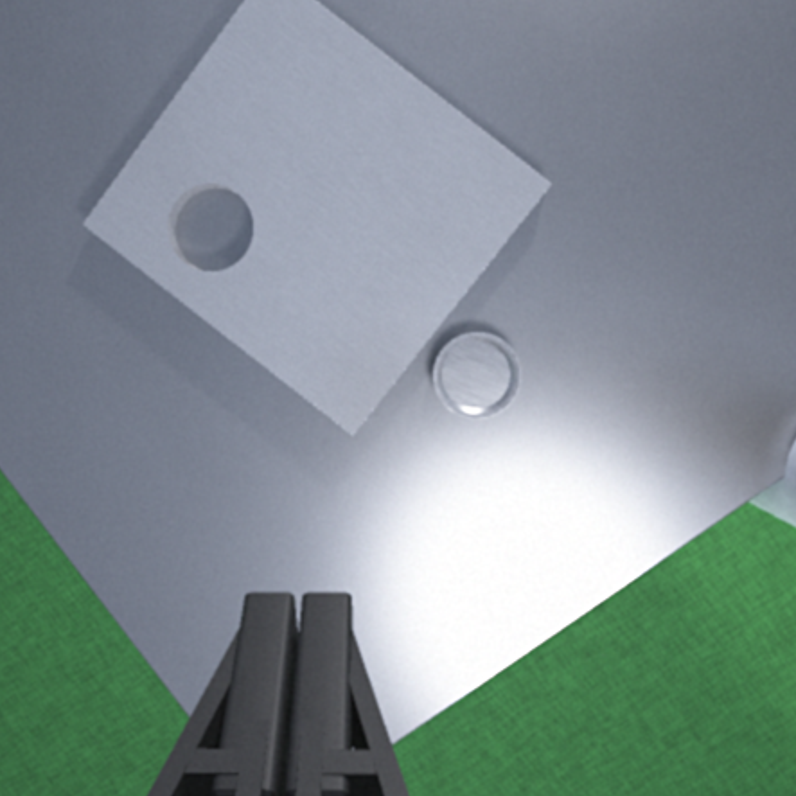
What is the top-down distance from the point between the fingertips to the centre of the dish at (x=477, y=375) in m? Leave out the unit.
0.06
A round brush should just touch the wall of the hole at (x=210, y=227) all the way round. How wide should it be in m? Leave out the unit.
0.05
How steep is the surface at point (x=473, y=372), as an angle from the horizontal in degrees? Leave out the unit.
0
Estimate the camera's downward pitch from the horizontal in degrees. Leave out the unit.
83
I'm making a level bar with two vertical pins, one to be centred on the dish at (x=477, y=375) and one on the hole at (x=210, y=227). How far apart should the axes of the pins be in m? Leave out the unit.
0.18
